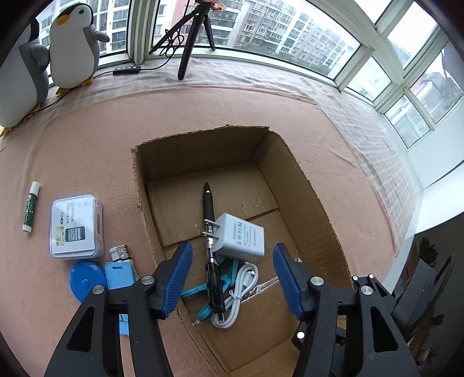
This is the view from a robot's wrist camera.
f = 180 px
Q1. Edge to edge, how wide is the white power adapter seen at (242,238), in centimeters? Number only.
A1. 5.1

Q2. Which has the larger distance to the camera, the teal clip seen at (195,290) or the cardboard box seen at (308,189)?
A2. cardboard box

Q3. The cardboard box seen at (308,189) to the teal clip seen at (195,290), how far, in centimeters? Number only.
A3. 16.4

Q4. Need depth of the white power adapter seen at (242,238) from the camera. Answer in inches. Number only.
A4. 6.5

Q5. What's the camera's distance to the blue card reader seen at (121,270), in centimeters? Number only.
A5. 13.7

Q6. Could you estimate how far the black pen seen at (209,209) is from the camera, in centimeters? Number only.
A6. 19.1

